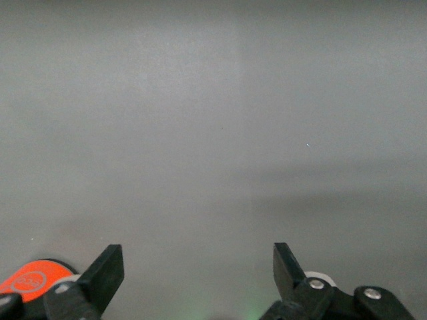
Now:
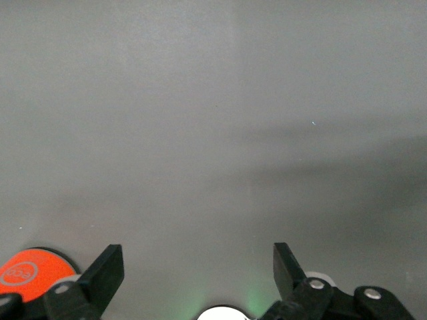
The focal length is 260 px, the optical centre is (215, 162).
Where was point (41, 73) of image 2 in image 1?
[70, 96]
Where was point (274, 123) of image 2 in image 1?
[273, 144]
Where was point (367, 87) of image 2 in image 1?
[353, 114]
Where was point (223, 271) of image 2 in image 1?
[225, 285]
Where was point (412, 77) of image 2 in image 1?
[391, 107]
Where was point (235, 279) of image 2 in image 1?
[236, 294]
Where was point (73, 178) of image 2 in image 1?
[88, 191]
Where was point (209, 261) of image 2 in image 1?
[211, 275]
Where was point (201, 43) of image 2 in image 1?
[211, 74]
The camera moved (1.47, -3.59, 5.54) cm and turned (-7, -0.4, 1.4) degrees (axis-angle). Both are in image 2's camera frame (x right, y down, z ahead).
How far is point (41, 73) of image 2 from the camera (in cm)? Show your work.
Same point in image 1: (70, 96)
Lens distortion: small
Corrected for the turn = (70, 96) rotated by (7, 0.4, -1.4) degrees = (65, 65)
Parallax in x = 65 - 41 = 24 px
Pixels from centre = 65 - 215 = -150 px
Depth = (focal length × move right - pixels from centre × move ahead) / parallax = (260 × 1.47 - (-150) × 5.54) / 24 = (382.2 - (-831)) / 24 = 1213.2 / 24 = 50.6 cm
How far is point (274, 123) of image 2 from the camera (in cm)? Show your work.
Same point in image 1: (273, 144)
Lens distortion: small
Corrected for the turn = (273, 144) rotated by (7, 0.4, -1.4) degrees = (275, 110)
Parallax in y = 110 - 123 = -13 px
Pixels from centre = 110 - 162 = -52 px
Depth = (focal length × move down - pixels from centre × move ahead) / parallax = (260 × (-3.59) - (-52) × 5.54) / (-13) = (-933.4 - (-288.08)) / (-13) = -645.32 / (-13) = 49.6 cm
